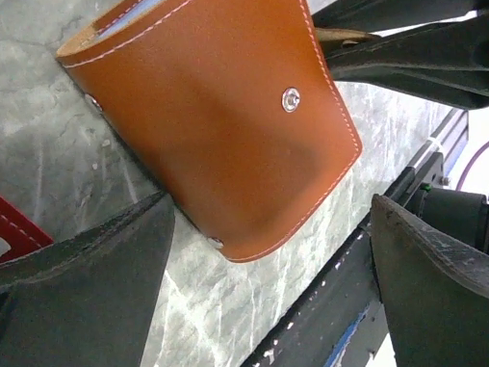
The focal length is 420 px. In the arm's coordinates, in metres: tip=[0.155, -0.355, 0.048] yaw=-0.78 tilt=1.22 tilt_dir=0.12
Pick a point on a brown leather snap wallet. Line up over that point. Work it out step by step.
Brown leather snap wallet: at (199, 69)
Going straight down, the gripper lands at: (254, 198)
Error right in the image ≈ -0.030 m
Error up in the image ≈ 0.043 m
Image right, in the arm's axes = (cos(yaw), sin(yaw)) = (cos(-0.78), sin(-0.78)) = (0.711, -0.703)
Image up, in the arm's axes = (-sin(yaw), cos(yaw)) = (0.703, 0.711)
Move = error right · image right + error up · image up = -0.030 · (0.711, -0.703) + 0.043 · (0.703, 0.711) = (0.009, 0.052) m
New position = tip + move = (0.155, -0.355) + (0.009, 0.052) = (0.164, -0.303) m
Distance to move = √(0.009² + 0.052²) = 0.053 m
Already lined up (within 0.02 m)? 0.053 ≥ 0.02, so no
